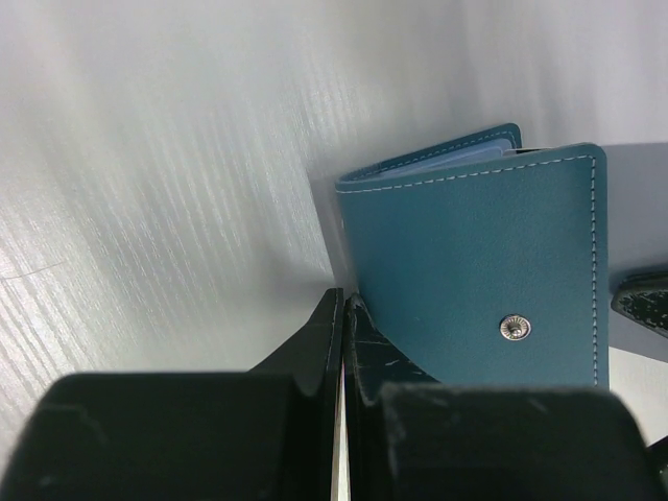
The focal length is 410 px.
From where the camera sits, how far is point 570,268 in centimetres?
11.7

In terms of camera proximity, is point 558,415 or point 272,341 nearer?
point 558,415

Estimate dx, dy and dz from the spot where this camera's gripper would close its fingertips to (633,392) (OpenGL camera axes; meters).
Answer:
(0.163, -0.060, -0.075)

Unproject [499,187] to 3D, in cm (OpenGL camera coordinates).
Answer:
(4.5, 1.8, -11.4)

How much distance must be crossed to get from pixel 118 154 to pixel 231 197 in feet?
0.11

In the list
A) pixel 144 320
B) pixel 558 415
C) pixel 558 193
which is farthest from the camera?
pixel 144 320

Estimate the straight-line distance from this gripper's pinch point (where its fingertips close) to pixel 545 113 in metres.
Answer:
0.11

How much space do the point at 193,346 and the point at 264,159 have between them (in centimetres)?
6.8

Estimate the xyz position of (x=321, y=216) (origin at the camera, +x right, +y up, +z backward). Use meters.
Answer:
(-0.006, 0.012, -0.142)

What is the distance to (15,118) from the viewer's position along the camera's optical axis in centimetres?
10.8

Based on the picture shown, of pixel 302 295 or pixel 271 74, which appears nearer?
pixel 271 74

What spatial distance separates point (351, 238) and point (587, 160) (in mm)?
71

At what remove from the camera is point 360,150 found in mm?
141

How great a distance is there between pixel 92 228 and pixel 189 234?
1.08 inches

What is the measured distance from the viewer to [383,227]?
4.95 inches

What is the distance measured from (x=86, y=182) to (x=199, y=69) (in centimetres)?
4.7

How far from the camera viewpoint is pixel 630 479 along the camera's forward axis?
29 millimetres

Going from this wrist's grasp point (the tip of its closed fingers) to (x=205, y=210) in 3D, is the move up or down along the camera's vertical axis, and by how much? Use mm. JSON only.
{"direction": "up", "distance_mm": 32}

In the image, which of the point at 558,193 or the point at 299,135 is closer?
the point at 558,193

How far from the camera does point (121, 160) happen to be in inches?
4.68

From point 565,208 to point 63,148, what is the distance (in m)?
0.14

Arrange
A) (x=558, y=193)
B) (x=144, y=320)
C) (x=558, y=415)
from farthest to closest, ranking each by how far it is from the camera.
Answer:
(x=144, y=320) > (x=558, y=193) > (x=558, y=415)

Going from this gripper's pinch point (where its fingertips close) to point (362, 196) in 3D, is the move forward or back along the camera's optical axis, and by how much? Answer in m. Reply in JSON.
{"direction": "back", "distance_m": 0.025}

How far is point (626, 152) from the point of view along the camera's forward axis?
0.586 feet

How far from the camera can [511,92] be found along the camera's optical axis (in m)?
0.15

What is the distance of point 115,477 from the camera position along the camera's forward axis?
2.9 cm

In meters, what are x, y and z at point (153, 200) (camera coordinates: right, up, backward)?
(-0.057, 0.015, -0.124)
